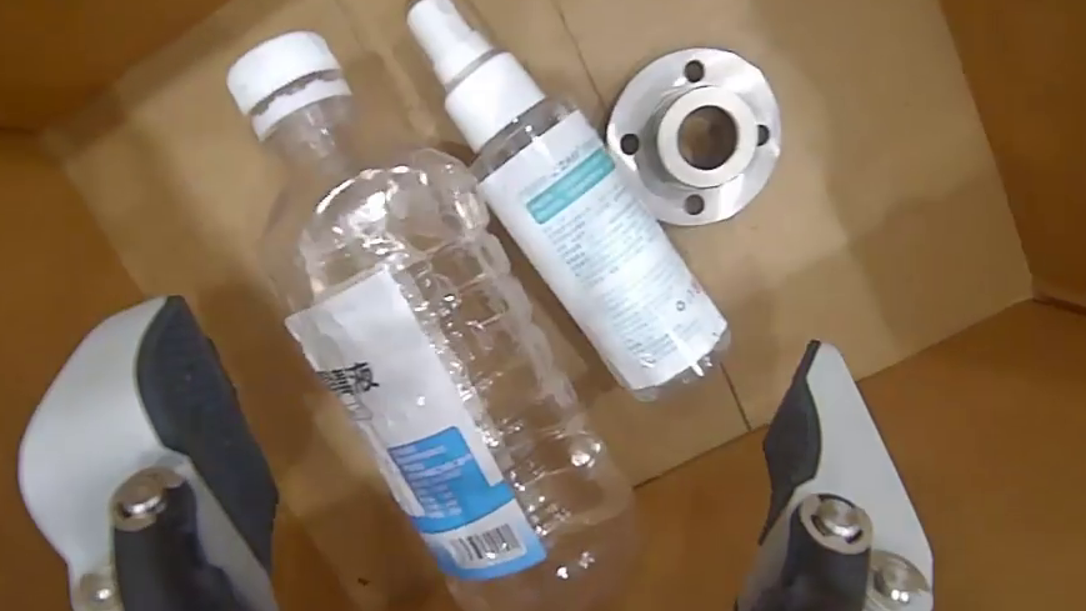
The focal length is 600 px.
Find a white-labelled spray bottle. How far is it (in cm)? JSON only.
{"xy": [575, 214], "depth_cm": 17.5}
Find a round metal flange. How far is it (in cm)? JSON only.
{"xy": [692, 138], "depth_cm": 19.7}
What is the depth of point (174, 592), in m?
0.067
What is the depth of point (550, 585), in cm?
16.7
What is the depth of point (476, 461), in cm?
15.4
